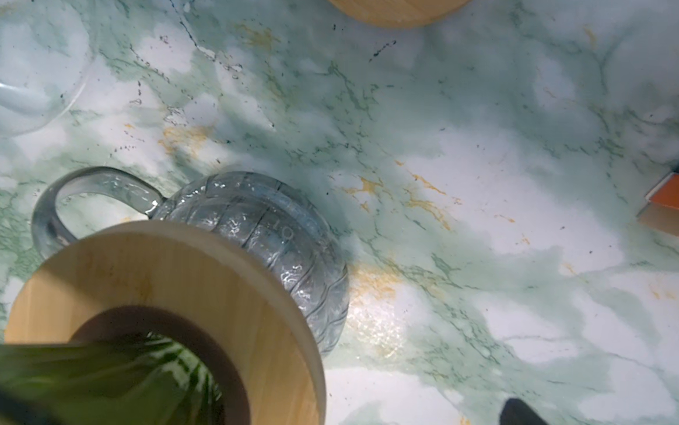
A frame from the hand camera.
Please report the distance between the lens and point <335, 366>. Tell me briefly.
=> Depth: 0.23 meters.
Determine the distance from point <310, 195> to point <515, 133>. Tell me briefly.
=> It's about 0.10 meters.
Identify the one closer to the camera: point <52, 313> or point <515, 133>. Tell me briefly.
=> Point <52, 313> is nearer.
